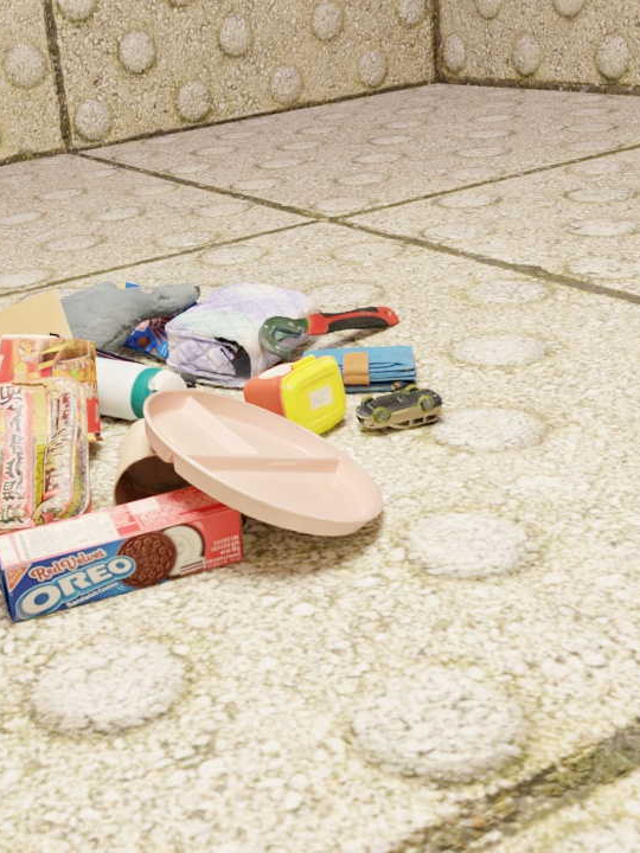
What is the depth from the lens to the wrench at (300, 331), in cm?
135.8
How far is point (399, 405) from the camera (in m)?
1.118
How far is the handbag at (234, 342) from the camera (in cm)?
136.4
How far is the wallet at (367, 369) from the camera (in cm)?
126.7
